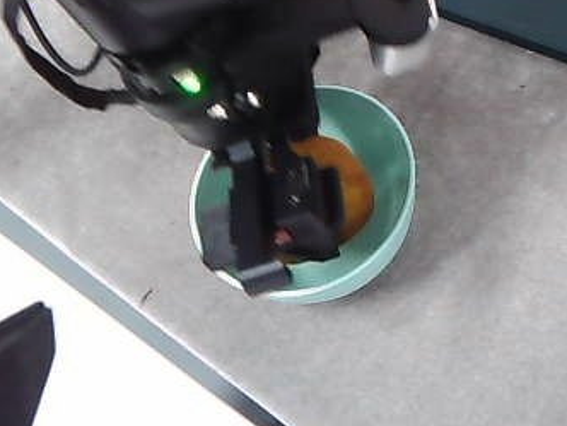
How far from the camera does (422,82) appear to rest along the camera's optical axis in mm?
454

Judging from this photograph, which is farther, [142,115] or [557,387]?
[142,115]

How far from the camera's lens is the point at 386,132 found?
1.283ft

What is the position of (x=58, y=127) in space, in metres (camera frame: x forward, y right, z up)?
(0.539, -0.154, 0.059)

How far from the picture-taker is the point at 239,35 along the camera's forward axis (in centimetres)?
25.2

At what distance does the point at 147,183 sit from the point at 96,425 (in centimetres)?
14.4

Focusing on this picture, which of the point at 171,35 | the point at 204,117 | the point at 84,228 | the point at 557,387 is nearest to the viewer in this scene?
the point at 171,35

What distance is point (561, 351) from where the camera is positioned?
36.5cm

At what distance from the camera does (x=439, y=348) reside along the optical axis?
38.5 cm

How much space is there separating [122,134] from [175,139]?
0.041 metres

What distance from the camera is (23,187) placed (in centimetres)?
52.6

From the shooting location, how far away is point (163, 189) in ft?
1.595

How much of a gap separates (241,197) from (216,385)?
0.155 metres

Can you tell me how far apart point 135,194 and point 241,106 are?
0.224 m

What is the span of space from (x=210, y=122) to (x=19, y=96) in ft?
1.083

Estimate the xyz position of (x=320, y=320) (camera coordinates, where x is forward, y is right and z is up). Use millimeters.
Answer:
(414, 20, -57)

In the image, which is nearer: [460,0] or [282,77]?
[282,77]

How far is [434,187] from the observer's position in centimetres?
42.3

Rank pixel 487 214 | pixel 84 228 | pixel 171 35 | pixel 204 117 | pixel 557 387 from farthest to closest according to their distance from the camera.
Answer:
1. pixel 84 228
2. pixel 487 214
3. pixel 557 387
4. pixel 204 117
5. pixel 171 35

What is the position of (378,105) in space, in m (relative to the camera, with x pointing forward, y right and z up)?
(0.386, 0.048, 0.055)

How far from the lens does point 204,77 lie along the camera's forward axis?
260mm

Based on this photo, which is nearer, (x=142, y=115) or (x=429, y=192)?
(x=429, y=192)

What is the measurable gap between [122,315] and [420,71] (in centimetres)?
22.9
